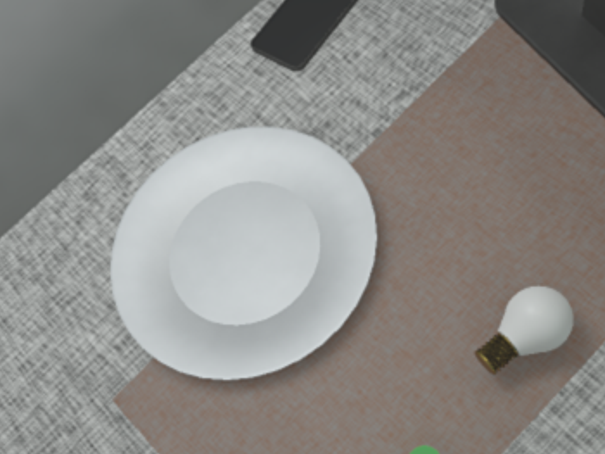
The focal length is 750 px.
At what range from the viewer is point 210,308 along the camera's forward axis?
2.314ft

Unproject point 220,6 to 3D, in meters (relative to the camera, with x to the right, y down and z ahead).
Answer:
(-0.104, -0.279, 0.989)

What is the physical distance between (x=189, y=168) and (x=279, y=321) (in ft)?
0.638

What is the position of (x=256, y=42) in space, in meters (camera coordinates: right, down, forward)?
(-0.049, -0.197, 0.828)

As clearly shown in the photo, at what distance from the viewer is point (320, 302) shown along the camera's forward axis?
674 mm

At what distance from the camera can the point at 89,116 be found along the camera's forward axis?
946 millimetres

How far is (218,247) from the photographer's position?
0.732 meters

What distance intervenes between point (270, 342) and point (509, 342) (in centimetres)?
20.9

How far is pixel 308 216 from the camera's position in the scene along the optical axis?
72.4 cm

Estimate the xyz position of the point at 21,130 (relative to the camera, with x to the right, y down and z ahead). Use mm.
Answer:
(-323, -110, 888)

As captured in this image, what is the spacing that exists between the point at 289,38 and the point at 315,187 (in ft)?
0.610

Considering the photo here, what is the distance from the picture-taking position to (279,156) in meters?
0.753

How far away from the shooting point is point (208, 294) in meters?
0.712

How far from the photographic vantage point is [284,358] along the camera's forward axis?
653 mm

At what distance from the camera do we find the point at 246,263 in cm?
71.7

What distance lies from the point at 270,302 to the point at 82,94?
15.54 inches
